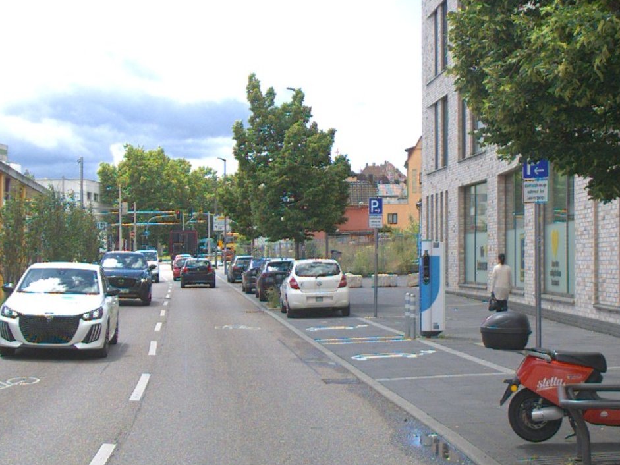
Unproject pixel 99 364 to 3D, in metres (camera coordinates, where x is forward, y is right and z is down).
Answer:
(16.02, -3.19, 1.91)

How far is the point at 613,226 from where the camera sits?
2006 centimetres

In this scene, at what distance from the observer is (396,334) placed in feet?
70.1

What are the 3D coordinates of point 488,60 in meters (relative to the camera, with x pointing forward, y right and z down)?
(8.01, 1.34, -1.22)

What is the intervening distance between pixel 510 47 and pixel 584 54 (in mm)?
1070

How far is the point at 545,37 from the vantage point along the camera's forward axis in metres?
7.23

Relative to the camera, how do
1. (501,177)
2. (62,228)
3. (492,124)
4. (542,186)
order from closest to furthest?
(492,124) < (542,186) < (501,177) < (62,228)

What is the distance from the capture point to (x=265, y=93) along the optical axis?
34.5m

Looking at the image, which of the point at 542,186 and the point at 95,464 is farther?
the point at 542,186

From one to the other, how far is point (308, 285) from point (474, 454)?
1945cm

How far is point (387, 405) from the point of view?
11820 millimetres

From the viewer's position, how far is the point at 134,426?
10.2 meters

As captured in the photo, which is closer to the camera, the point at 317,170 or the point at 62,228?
the point at 317,170

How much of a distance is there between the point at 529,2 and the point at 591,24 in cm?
198

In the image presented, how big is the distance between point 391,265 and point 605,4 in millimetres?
50045

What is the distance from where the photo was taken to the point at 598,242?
68.9ft

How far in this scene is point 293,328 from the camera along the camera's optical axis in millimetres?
24413

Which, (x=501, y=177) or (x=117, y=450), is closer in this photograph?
(x=117, y=450)

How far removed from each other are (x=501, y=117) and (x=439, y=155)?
33.0 m

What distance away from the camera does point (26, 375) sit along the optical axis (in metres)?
14.5

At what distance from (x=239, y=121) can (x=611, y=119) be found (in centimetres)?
2505

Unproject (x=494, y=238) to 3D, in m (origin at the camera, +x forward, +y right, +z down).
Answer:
(32.55, 5.63, 0.18)

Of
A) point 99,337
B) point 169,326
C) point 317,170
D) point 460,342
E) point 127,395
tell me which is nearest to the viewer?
point 127,395
